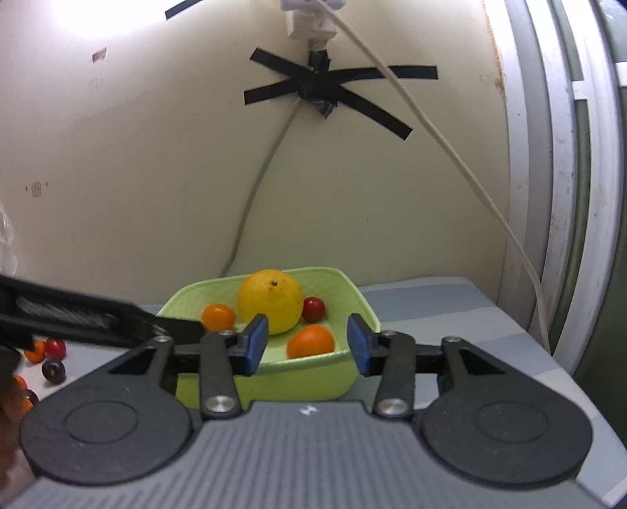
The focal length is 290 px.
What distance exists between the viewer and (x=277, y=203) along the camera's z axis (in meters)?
0.346

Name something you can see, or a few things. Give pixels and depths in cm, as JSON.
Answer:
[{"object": "grey-and-blue striped table", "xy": [451, 313], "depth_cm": 27.3}]

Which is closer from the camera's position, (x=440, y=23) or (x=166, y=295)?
(x=440, y=23)

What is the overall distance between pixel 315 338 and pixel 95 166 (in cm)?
38.9

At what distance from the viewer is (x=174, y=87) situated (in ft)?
0.983

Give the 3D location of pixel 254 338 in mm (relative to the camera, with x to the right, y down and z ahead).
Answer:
(-21, 33, 108)

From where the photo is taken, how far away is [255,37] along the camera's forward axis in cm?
27.9

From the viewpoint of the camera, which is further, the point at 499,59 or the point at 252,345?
the point at 499,59

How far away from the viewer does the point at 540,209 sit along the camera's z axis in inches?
11.32

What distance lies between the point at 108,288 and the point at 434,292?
48.3 cm

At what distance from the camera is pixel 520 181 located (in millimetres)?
297

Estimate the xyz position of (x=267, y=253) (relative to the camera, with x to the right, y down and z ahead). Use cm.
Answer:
(-5.1, 0.1, 36.6)

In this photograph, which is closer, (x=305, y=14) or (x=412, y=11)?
(x=305, y=14)

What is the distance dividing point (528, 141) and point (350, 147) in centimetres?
22.9

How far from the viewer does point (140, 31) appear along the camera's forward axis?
0.882ft

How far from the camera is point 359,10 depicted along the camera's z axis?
0.263m

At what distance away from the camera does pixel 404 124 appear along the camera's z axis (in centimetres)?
30.9

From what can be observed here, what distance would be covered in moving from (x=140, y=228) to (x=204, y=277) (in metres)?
0.118
